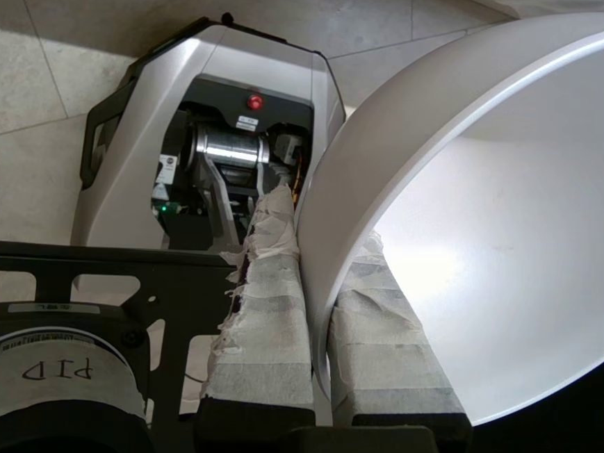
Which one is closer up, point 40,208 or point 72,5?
point 72,5
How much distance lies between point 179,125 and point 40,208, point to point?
0.444 m
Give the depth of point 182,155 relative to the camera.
0.907 m
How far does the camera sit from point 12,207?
0.988 m
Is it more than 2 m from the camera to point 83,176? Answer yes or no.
no
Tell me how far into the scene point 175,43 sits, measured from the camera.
0.783 m
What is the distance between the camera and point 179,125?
0.857 m
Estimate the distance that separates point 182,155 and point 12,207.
0.444 m
